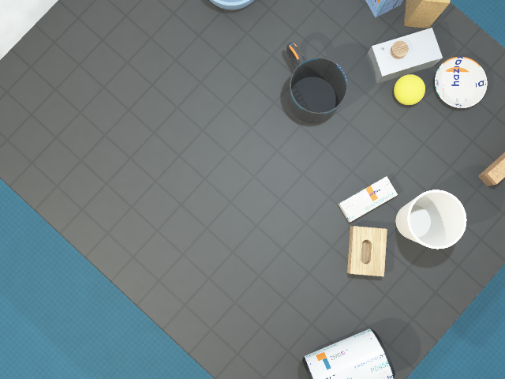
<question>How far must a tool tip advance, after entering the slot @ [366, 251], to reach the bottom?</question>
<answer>1.8 centimetres</answer>
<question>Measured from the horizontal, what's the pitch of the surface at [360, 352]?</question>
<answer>35°</answer>
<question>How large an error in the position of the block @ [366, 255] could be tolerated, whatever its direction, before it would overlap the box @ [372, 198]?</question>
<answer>0.7 centimetres</answer>
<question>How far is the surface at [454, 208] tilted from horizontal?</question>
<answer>83°</answer>
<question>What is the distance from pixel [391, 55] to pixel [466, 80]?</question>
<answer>13.1 centimetres</answer>
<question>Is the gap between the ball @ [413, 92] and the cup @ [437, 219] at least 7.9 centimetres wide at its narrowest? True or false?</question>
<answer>true</answer>
